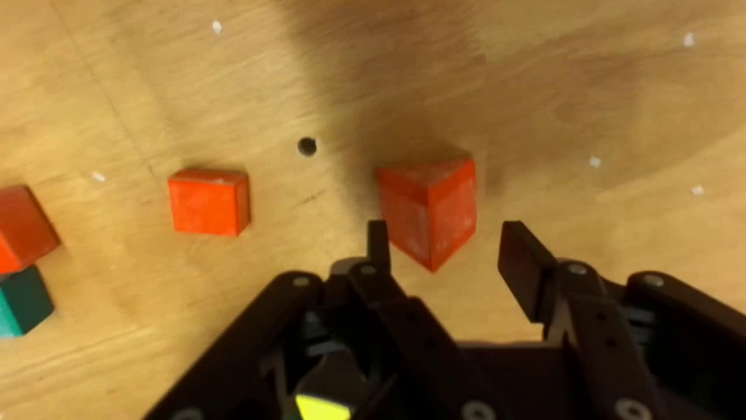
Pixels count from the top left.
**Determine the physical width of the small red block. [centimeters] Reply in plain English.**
Edge to edge, the small red block spans 3.6 cm.

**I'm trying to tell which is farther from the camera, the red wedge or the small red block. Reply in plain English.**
Of the red wedge and the small red block, the one farther from the camera is the small red block.

